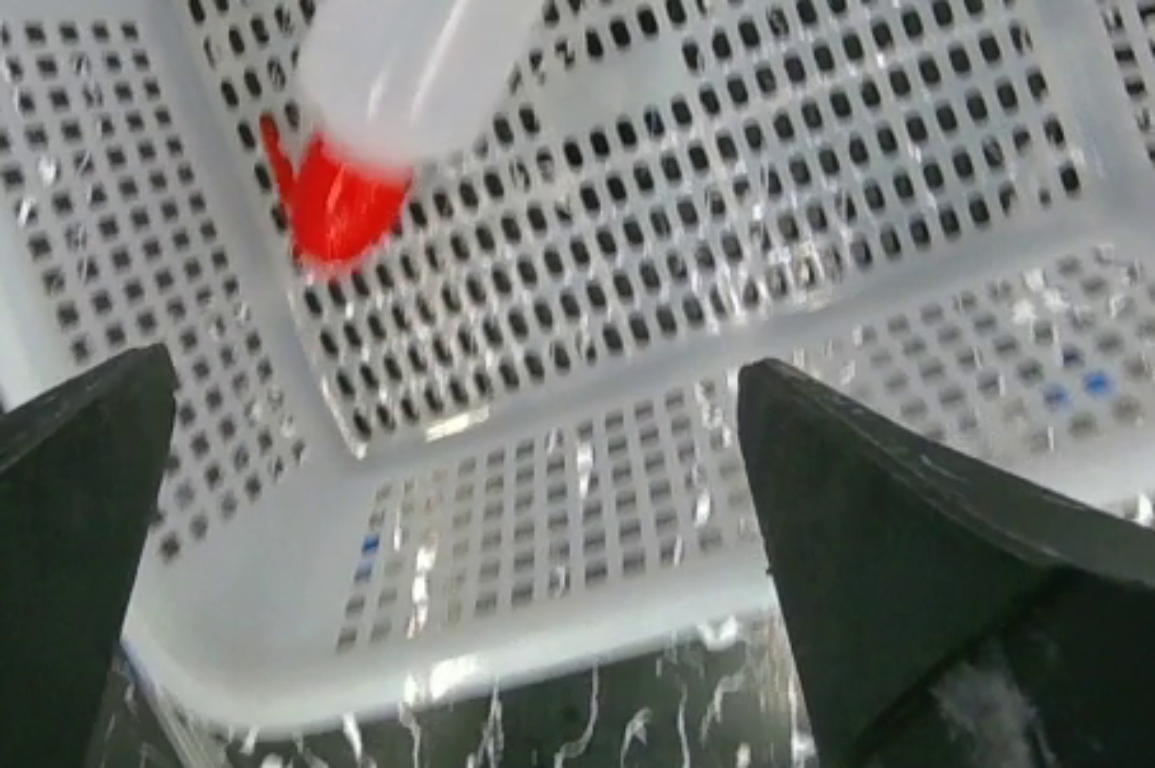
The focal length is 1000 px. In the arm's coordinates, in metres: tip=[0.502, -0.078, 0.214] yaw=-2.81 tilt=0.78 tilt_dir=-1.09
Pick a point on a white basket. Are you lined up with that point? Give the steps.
White basket: pixel (896, 95)
Spot straight below the gripper: (541, 245)
Gap right in the image ≈ 0.113 m
Gap up in the image ≈ 0.052 m
Image right, in the arm's axes = (cos(yaw), sin(yaw)) = (cos(-2.81), sin(-2.81)) = (-0.946, -0.326)
Image up, in the arm's axes = (-sin(yaw), cos(yaw)) = (0.326, -0.946)
Move = gap right × image right + gap up × image up = 0.113 × (-0.946, -0.326) + 0.052 × (0.326, -0.946) = (-0.090, -0.086) m
Goal = tip + move = (0.502, -0.078) + (-0.090, -0.086) = (0.412, -0.164) m
Distance to move = √((-0.090)² + (-0.086)²) = 0.124 m
Lined up (within 0.02 m)? 0.124 ≥ 0.02, so no
